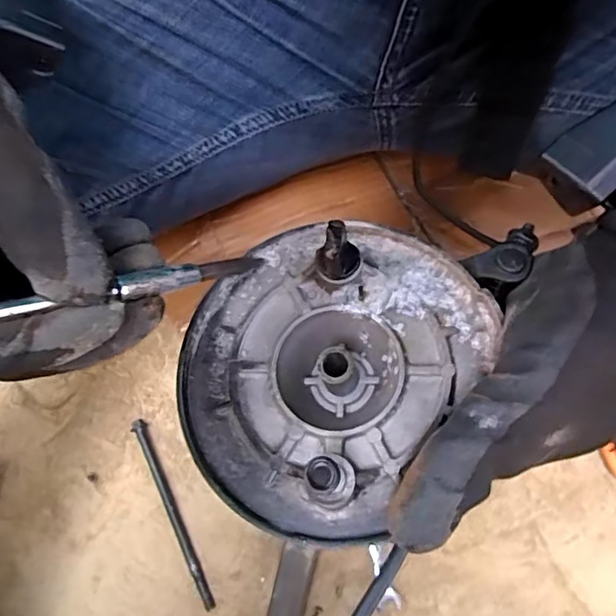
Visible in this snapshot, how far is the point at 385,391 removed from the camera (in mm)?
224

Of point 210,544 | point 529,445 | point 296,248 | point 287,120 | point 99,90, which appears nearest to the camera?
point 529,445

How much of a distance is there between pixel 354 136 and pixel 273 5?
93mm

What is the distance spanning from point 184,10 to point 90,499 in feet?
1.513

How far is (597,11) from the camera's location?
0.267 meters

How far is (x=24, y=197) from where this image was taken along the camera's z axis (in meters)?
0.158

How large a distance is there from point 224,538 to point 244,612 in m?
0.068

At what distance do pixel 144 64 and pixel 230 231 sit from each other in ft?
0.429

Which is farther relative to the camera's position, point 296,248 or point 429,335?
point 296,248

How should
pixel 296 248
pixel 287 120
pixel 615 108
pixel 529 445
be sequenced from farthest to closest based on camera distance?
pixel 287 120, pixel 296 248, pixel 615 108, pixel 529 445

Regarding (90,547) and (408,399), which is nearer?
(408,399)

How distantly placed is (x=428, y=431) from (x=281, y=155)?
0.213m

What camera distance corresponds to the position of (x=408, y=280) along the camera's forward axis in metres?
0.228

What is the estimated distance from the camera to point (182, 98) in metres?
0.304

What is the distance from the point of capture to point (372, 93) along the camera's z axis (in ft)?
1.016

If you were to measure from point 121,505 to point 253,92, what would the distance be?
0.424 meters

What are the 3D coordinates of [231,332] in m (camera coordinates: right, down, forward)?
(-0.032, 0.010, 0.232)

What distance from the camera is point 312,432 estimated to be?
0.211 m

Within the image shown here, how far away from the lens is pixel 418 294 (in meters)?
0.225

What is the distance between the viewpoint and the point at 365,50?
29.1cm

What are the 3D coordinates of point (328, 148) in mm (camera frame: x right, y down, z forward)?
(14, -105, 357)

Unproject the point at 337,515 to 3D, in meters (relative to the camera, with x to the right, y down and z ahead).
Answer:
(0.011, 0.076, 0.199)

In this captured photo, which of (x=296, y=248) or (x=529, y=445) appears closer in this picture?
(x=529, y=445)
